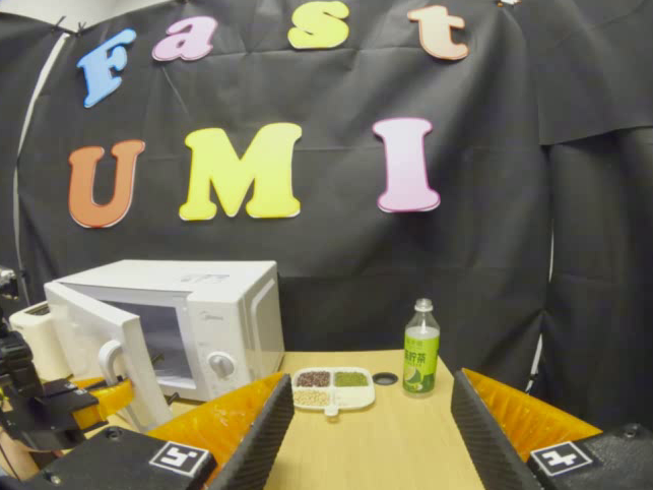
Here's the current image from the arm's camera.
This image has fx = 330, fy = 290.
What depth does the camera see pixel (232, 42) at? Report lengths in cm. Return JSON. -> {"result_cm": 77.6}
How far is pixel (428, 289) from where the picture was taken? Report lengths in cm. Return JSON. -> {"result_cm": 77.5}
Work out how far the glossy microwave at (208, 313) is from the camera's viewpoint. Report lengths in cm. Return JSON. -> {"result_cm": 44.2}
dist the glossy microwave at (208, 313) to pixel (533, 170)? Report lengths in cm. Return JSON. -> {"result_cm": 83.1}
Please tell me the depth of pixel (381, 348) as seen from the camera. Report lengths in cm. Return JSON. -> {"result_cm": 78.9}
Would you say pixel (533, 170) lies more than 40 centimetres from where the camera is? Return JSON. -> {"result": true}
